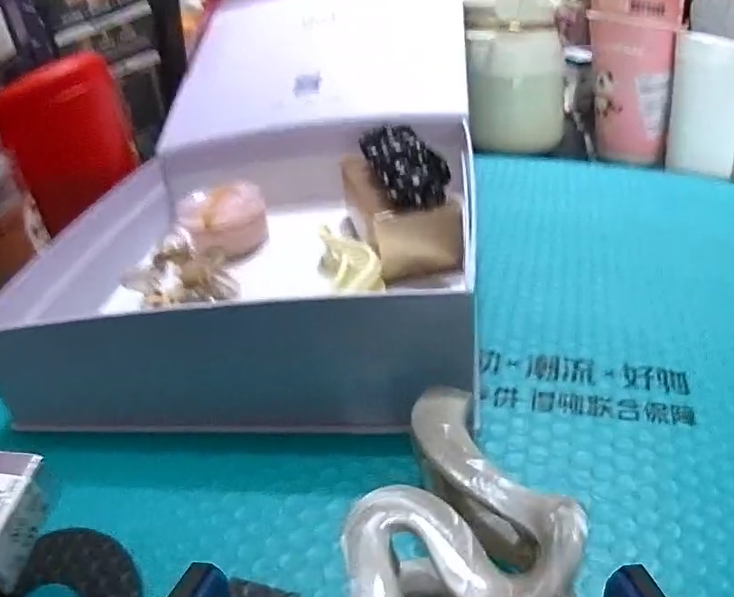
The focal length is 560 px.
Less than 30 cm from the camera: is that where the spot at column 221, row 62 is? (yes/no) No.
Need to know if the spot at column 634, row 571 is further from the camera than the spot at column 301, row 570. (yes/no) No.
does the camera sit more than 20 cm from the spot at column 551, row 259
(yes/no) Yes.
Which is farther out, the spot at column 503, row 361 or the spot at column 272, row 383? spot at column 503, row 361
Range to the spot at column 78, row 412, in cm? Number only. 21.8
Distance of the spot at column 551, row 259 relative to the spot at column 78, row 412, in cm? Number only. 24.7
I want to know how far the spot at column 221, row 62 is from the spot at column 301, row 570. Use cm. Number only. 39.9
